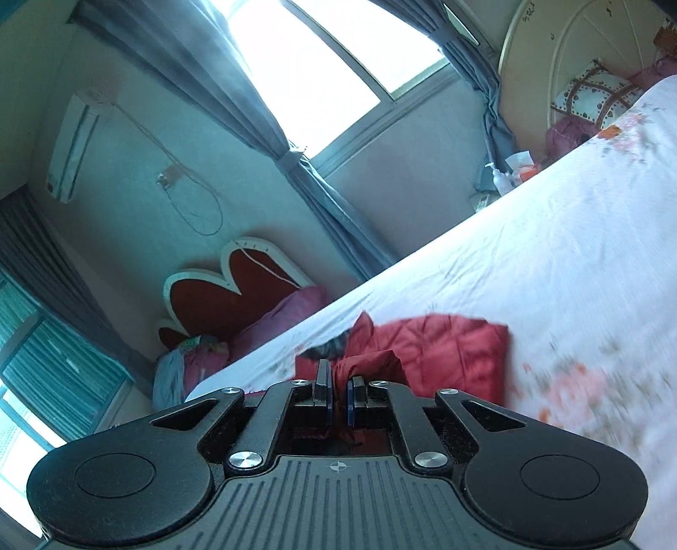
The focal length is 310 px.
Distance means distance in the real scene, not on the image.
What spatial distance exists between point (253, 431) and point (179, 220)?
5.963 feet

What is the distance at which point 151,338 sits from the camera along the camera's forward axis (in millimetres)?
2079

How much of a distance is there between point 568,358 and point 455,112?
4.032 ft

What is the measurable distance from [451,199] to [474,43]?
0.736 metres

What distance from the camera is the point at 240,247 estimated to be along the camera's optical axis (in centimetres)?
160.5

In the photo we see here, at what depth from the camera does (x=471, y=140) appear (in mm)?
1179

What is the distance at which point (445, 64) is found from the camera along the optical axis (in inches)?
39.82

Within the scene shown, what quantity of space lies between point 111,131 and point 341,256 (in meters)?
1.521

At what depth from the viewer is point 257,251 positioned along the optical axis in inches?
63.04

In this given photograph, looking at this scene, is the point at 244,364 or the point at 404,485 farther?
the point at 244,364

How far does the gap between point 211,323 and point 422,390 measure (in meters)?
1.835

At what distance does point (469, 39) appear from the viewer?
864mm

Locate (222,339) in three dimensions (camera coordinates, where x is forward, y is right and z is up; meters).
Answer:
(1.957, -0.773, -0.316)

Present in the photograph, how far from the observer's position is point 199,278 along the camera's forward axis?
5.767 ft

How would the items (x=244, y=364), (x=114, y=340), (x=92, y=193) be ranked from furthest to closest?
(x=114, y=340), (x=92, y=193), (x=244, y=364)

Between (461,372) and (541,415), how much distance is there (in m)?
0.103

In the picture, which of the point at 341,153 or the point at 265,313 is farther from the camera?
the point at 265,313

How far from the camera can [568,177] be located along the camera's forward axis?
414 mm

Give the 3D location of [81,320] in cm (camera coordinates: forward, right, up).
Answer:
(169.0, -185.3, -20.5)

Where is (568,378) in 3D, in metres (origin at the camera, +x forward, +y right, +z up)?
(0.241, 0.224, -0.085)

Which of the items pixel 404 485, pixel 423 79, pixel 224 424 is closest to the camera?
pixel 404 485

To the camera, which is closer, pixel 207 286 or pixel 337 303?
pixel 337 303

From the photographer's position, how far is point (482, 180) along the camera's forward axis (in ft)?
3.998
